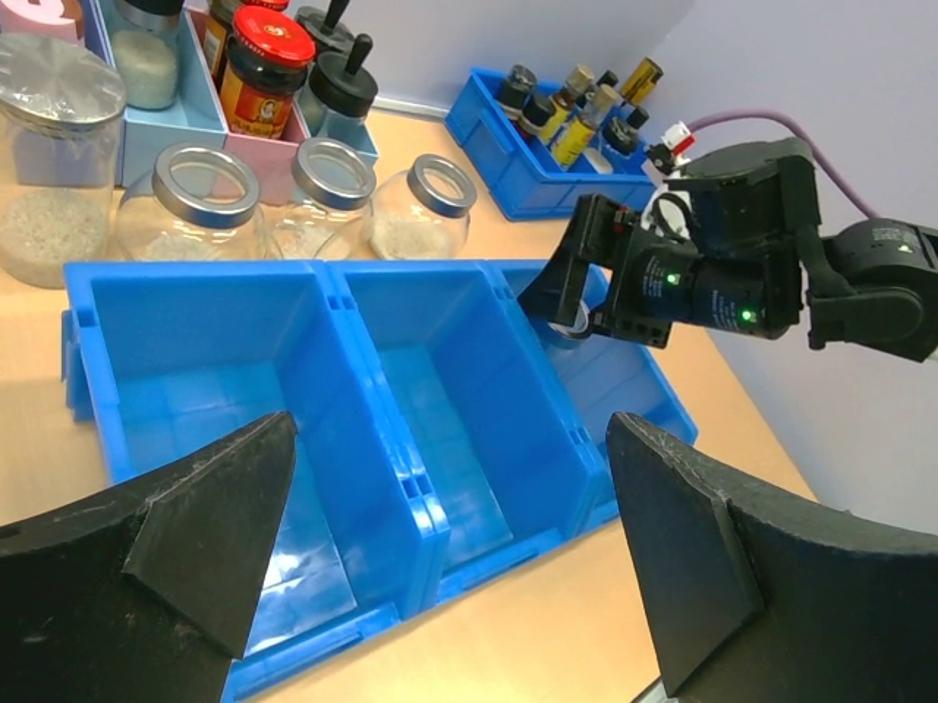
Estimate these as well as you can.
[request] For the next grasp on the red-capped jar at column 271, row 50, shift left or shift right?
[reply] left
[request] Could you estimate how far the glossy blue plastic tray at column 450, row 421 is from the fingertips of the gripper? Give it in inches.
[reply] 14.8 inches
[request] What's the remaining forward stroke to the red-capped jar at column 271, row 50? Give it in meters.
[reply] 0.392 meters
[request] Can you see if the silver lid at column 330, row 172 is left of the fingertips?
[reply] yep
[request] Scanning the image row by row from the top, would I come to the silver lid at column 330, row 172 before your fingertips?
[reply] yep
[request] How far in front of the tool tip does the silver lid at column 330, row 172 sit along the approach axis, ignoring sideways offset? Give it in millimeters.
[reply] 327 millimeters
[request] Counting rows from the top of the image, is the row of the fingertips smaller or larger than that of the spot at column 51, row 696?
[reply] smaller
